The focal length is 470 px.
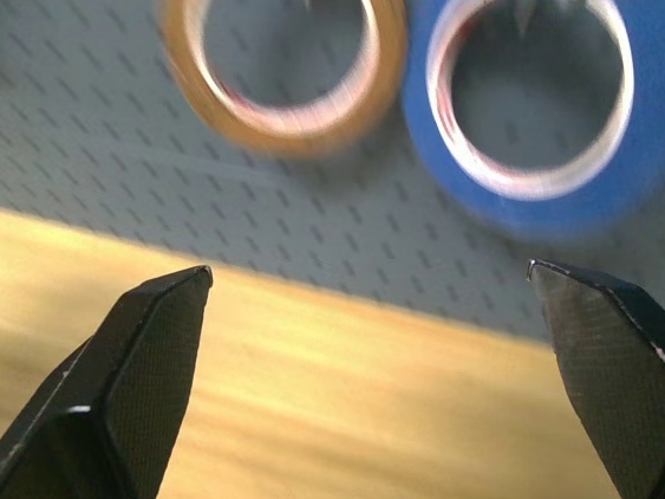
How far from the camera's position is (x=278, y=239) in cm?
30.1

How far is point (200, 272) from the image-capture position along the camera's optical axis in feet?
0.329

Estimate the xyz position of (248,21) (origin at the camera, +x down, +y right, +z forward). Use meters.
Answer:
(-0.103, -0.038, 0.207)

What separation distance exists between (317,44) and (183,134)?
10.1cm

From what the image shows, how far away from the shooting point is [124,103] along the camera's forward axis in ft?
0.853

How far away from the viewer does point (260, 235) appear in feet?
0.991

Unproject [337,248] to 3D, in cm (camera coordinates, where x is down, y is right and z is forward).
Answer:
(0.0, 0.3, 29.6)

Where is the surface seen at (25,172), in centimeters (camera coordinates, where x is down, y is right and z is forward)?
(-5.6, -22.1, 32.7)

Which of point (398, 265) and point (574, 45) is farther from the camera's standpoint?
point (398, 265)

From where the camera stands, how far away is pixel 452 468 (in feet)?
0.846

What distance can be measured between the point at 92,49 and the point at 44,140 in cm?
9.2

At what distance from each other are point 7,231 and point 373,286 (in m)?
0.301

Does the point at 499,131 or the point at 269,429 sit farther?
the point at 269,429

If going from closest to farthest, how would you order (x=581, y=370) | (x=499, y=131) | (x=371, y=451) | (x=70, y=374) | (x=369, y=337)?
(x=70, y=374) < (x=581, y=370) < (x=499, y=131) < (x=371, y=451) < (x=369, y=337)

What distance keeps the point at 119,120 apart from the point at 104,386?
247mm

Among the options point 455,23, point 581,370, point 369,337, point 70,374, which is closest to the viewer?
point 70,374

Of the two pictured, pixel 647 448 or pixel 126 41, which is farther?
pixel 126 41

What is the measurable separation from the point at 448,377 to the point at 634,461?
23.4 cm

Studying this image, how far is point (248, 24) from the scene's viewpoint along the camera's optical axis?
208 millimetres

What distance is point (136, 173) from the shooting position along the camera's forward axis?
0.965ft

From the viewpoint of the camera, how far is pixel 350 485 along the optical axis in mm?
252

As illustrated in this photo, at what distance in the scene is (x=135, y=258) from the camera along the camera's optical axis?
357mm

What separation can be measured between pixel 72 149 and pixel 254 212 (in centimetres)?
12.8
